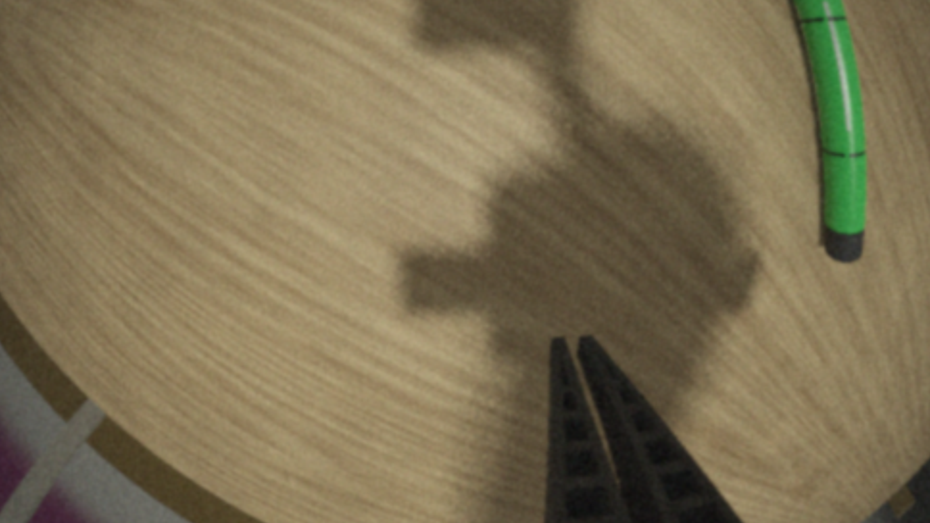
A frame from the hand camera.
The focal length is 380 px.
Q: Is the gap between the fingertips and the marker smaller than 10 inches? Reply YES or NO.
A: YES.
Q: In the wrist cam, what up/down offset separates the end effector's pointing axis from the point at x=421, y=18? Reply in plain English.
A: I'd say 3.9 inches up.
Q: right of the claw: the point at x=421, y=18? Reply YES or NO.
A: NO.
Q: What forward advance puts the fingertips level with the point at x=421, y=18? Reply in plain English.
A: Still 0.6 inches.
